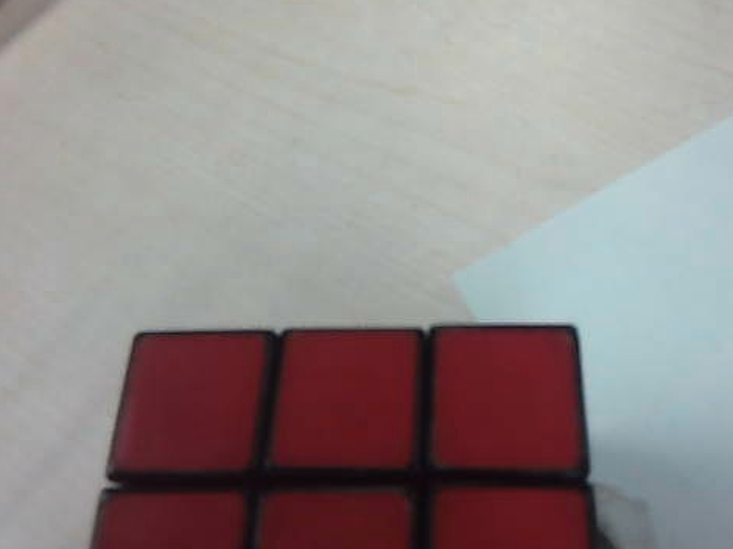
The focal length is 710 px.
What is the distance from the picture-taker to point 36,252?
0.649ft

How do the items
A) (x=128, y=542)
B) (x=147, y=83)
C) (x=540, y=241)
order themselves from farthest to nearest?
(x=147, y=83) > (x=540, y=241) > (x=128, y=542)

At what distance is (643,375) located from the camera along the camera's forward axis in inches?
5.42

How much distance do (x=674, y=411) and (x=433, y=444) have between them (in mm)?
71

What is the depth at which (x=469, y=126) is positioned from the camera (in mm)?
175

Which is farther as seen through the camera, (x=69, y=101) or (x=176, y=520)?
(x=69, y=101)

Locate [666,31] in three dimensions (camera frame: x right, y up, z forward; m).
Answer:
(0.075, 0.061, 0.170)

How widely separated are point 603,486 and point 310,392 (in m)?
0.071

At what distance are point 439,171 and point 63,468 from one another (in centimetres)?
11.0

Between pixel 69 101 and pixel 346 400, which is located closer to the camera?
pixel 346 400

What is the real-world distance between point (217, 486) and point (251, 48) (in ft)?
0.497

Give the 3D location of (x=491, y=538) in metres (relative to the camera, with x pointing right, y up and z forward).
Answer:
(0.014, -0.030, 0.080)

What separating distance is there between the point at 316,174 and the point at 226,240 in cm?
2.8

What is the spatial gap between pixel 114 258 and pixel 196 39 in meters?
0.073

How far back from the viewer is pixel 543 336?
0.090m

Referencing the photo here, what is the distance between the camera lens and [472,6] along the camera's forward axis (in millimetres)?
192

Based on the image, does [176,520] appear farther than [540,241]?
No

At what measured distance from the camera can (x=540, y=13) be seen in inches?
7.23

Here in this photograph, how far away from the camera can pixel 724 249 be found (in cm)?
14.3

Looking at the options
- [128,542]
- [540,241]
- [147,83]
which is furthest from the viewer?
[147,83]

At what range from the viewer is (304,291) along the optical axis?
169mm

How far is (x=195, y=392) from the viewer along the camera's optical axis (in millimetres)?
92

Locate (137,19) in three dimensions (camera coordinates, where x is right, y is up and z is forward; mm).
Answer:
(-72, 80, 228)
